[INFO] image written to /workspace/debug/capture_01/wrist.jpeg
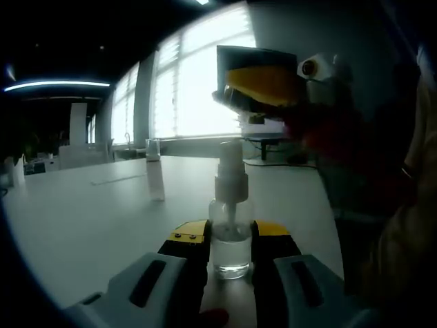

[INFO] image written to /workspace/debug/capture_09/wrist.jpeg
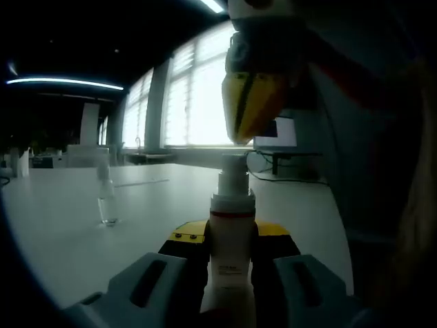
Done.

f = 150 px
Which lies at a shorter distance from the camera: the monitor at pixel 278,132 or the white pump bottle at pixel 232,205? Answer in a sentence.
The white pump bottle is nearer the lens.
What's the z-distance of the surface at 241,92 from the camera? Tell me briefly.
Roughly 9 centimetres.
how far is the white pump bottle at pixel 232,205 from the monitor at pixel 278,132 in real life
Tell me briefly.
About 97 centimetres apart.
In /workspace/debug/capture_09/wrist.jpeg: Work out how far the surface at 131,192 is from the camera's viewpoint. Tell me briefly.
Close to 37 centimetres.
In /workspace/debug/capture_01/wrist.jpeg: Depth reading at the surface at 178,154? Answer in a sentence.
The depth is 189 centimetres.
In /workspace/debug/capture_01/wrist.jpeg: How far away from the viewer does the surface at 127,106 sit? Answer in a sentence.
It's about 275 centimetres away.
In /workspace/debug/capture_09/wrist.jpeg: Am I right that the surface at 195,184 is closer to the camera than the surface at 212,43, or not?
Yes.
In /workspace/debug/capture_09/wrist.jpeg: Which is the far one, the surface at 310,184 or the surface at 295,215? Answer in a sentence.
The surface at 310,184 is the more distant one.
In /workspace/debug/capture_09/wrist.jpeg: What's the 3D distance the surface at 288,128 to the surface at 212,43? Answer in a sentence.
It's about 173 centimetres.
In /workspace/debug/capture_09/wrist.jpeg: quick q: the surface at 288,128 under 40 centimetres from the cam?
No.
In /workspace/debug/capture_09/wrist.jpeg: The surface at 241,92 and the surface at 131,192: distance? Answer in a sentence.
They're about 41 centimetres apart.
